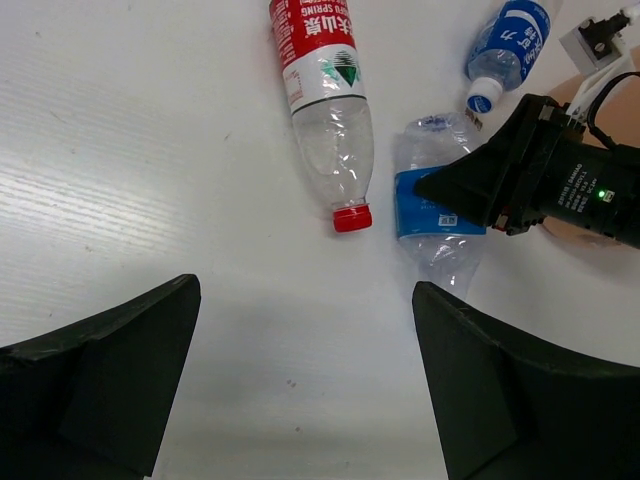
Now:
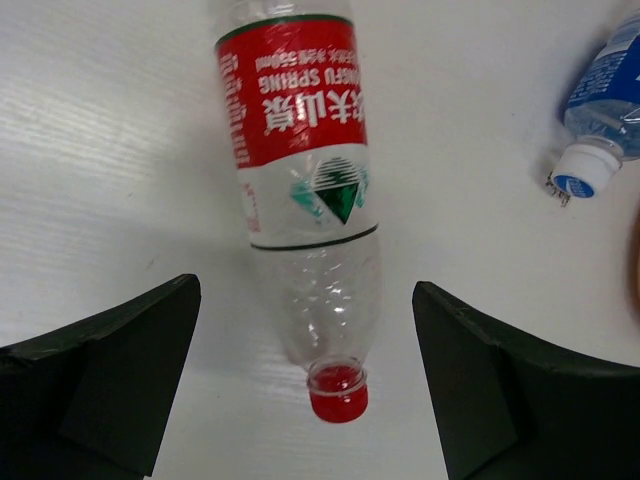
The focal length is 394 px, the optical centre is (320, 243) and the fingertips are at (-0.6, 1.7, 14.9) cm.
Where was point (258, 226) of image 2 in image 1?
[301, 94]
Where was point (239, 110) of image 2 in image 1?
[289, 29]
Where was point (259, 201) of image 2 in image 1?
[302, 78]
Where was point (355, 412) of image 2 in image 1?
[363, 222]
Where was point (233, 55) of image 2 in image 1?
[286, 0]
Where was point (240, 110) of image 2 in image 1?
[289, 29]
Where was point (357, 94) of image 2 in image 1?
[350, 24]
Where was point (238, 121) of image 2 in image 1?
[288, 35]
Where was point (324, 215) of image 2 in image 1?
[340, 80]
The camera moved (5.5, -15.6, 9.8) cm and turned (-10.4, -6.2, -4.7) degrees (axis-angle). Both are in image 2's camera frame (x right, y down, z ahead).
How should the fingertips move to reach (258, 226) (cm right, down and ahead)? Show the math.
In image 1: (301, 94)
Lens distortion: small
With the camera's turn undone = (301, 94) rotated by (10.4, 6.2, 4.7) degrees = (361, 5)
Disparity in y = 5 − 226 = -221 px
Pixels from centre = 5 − 243 = -238 px
Depth = (focal length × move down − pixels from centre × move ahead) ÷ disparity = (394 × (-15.6) − (-238) × 9.8) ÷ (-221) = (-6146.4 − (-2332.4)) ÷ (-221) = -3814 ÷ (-221) = 17.3 cm
Right of the camera = (x − centre x) × depth ÷ focal length = (258 − 320) × 17.3 ÷ 394 = -2.7 cm
Down from the camera = (y − centre y) × depth ÷ focal length = (226 − 243) × 17.3 ÷ 394 = -0.7 cm
Offset = (right, down, depth) − fingertips = (-2.7, -0.7, 17.3) − (-0.6, 1.7, 14.9) = (-2.1, -2.4, 2.4) cm
If I closed now, would that point be between the fingertips? no
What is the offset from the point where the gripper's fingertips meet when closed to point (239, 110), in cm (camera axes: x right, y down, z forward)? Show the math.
In image 1: (289, 29)
Lens distortion: small
With the camera's turn undone = (289, 29) rotated by (10.4, 6.2, 4.7) degrees = (354, -75)
Disparity in y = -75 − 110 = -185 px
Pixels from centre = -75 − 243 = -318 px
Depth = (focal length × move down − pixels from centre × move ahead) ÷ disparity = (394 × (-15.6) − (-318) × 9.8) ÷ (-185) = (-6146.4 − (-3116.4)) ÷ (-185) = -3030 ÷ (-185) = 16.4 cm
Right of the camera = (x − centre x) × depth ÷ focal length = (239 − 320) × 16.4 ÷ 394 = -3.4 cm
Down from the camera = (y − centre y) × depth ÷ focal length = (110 − 243) × 16.4 ÷ 394 = -5.5 cm
Offset = (right, down, depth) − fingertips = (-3.4, -5.5, 16.4) − (-0.6, 1.7, 14.9) = (-2.8, -7.2, 1.5) cm
If I closed now, would that point be between the fingertips? no
